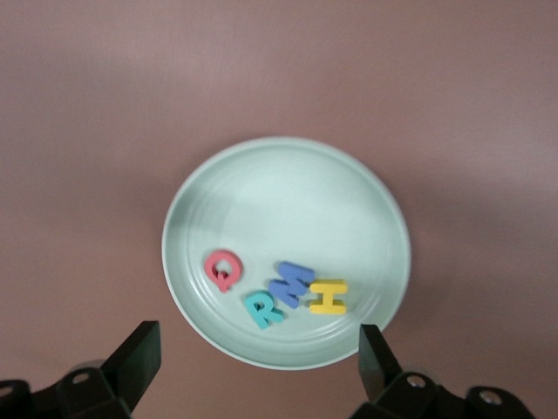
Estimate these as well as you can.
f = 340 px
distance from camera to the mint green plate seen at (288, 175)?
27.4cm
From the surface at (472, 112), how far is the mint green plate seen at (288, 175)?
14.6cm
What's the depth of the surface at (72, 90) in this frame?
28.1cm
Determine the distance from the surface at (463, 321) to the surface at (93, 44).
38.8cm
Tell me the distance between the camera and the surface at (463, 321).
29.5cm
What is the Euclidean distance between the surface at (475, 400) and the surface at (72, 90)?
33.5cm
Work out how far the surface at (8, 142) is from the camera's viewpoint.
30.0cm
